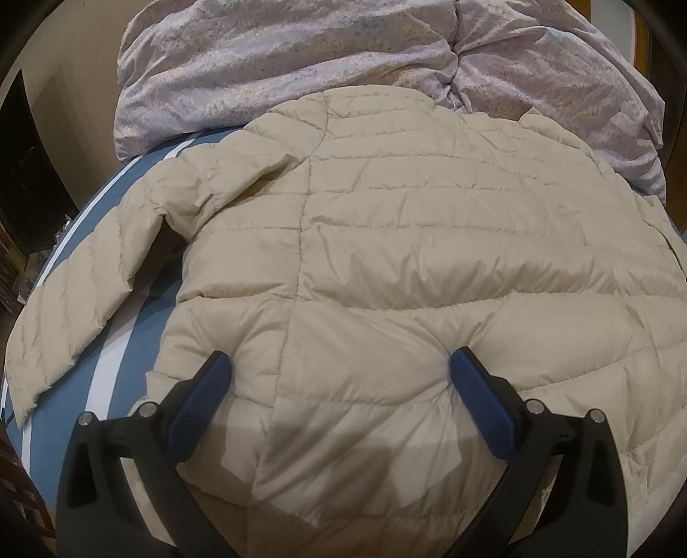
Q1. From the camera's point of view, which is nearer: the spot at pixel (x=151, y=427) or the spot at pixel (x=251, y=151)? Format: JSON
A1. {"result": "spot at pixel (x=151, y=427)"}

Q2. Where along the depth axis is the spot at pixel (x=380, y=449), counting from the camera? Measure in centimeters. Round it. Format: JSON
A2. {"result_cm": 7}

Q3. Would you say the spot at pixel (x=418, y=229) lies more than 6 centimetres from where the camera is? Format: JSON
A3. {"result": true}

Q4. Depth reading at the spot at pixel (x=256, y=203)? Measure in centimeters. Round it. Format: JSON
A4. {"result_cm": 16}

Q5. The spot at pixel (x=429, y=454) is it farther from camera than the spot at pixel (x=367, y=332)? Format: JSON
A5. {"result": false}

